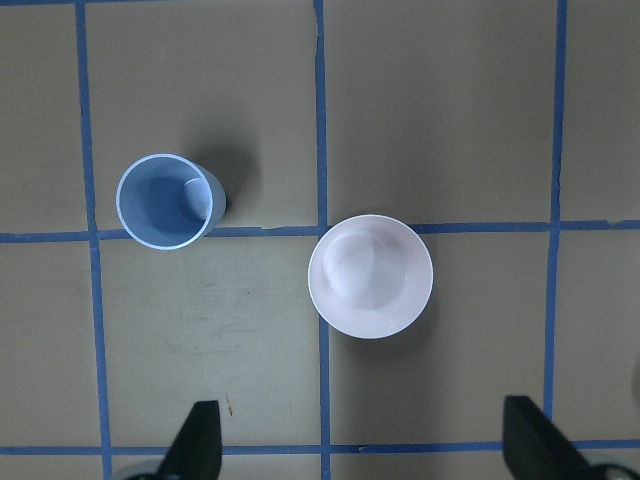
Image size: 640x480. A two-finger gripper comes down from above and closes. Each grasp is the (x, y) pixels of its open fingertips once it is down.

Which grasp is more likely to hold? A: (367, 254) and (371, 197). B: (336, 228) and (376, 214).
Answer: A

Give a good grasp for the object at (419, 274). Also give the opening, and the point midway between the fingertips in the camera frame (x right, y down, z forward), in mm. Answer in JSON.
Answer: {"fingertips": [[381, 259], [432, 236]], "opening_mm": 56, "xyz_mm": [85, 7, 466]}

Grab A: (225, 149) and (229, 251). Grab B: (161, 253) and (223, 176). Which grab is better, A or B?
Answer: B

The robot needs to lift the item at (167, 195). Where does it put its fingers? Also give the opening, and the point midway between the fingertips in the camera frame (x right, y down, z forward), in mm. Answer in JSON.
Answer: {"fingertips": [[171, 150], [176, 253]], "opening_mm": 90, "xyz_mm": [-130, -35, 407]}

